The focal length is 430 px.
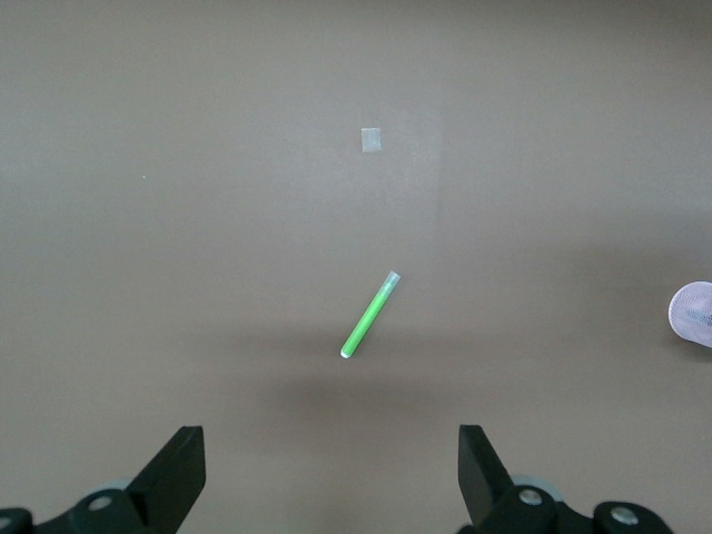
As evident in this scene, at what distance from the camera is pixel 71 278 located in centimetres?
58.0

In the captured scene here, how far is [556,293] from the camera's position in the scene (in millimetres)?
571

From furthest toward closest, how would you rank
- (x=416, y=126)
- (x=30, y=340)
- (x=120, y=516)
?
(x=30, y=340) > (x=416, y=126) > (x=120, y=516)

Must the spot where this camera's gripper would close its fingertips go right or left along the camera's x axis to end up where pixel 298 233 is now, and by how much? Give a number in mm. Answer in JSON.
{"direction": "left", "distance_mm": 70}

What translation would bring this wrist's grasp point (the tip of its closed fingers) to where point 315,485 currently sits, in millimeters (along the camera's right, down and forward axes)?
(-52, 239, 440)

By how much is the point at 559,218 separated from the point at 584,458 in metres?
0.335

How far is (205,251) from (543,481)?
559 millimetres

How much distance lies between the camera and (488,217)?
0.563 metres

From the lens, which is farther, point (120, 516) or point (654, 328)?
point (654, 328)

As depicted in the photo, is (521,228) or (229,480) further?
(229,480)

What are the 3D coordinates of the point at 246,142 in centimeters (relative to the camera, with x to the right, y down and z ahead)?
(-14.7, -16.7, 55.8)

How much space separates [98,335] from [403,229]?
44.0cm

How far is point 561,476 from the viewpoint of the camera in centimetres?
59.6

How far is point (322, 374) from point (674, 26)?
2.072 feet

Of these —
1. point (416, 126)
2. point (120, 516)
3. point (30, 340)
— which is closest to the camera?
point (120, 516)

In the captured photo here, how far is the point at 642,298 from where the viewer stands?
57.0 centimetres

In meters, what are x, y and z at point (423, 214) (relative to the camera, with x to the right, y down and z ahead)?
(0.083, -0.075, 0.564)

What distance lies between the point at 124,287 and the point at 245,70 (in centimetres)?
33.0

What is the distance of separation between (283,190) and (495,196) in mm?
277

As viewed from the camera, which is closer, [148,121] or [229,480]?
[148,121]

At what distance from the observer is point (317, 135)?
0.556 meters

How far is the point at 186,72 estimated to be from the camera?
1.804 feet

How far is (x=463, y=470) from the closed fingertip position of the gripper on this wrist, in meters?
0.050

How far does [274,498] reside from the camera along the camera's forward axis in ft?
1.991

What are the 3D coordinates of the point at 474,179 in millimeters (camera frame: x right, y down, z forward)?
(149, -120, 558)

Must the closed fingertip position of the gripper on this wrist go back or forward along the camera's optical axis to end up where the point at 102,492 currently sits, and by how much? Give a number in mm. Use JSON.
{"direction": "back", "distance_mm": 58}

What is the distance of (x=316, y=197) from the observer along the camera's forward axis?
564 millimetres
